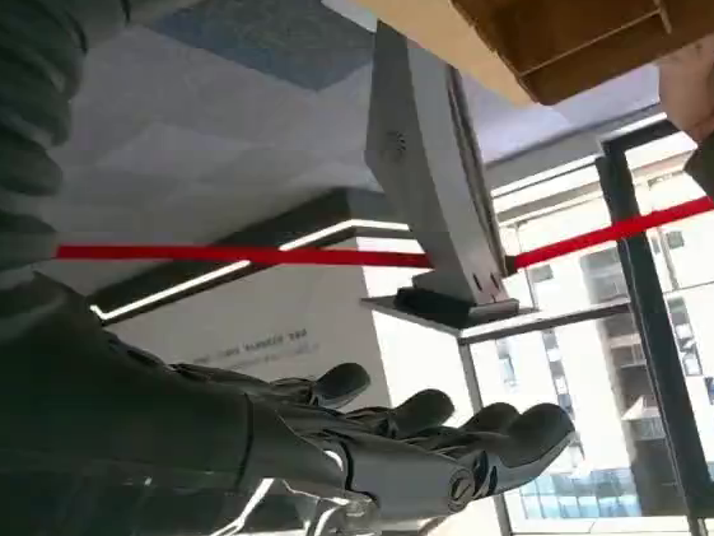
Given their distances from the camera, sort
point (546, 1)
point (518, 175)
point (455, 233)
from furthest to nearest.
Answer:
1. point (518, 175)
2. point (455, 233)
3. point (546, 1)

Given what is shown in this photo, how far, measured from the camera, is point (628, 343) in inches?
133.77

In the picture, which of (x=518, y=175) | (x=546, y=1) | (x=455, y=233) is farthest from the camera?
(x=518, y=175)

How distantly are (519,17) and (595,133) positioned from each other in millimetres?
3281

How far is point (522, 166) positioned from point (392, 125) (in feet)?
7.328

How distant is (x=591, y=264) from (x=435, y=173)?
98.46 inches

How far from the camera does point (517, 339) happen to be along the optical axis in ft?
12.443

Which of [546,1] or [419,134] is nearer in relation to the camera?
[546,1]

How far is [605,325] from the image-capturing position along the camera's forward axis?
11.420 feet

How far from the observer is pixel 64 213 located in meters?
2.993

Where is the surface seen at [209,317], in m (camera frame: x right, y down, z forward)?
(-1.041, 0.357, 4.119)

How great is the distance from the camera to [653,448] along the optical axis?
3.291 metres

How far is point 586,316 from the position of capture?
3.546 metres

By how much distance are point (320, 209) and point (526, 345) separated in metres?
1.697

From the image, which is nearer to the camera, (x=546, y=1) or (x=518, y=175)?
(x=546, y=1)

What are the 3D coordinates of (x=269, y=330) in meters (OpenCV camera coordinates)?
(-0.574, 0.420, 3.806)

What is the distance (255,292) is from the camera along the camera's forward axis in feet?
12.760

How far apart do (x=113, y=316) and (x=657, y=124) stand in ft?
14.119

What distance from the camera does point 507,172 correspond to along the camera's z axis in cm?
356.2

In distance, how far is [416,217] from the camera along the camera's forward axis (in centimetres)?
146.9

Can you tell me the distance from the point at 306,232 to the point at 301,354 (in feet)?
2.609

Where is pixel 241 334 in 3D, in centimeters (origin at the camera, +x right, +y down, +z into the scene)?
(-78.5, 45.9, 394.5)

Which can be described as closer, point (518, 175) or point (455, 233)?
point (455, 233)
